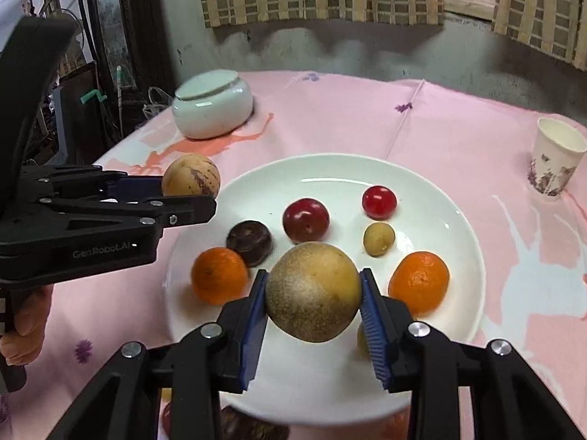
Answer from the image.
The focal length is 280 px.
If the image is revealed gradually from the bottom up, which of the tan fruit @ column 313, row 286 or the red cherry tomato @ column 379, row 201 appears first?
the tan fruit
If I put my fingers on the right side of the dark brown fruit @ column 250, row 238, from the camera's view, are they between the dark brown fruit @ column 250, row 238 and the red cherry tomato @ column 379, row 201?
yes
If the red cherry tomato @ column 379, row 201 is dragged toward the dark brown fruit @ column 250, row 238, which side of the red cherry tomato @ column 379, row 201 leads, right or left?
left
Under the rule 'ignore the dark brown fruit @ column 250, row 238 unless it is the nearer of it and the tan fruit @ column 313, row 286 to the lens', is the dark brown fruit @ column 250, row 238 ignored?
yes
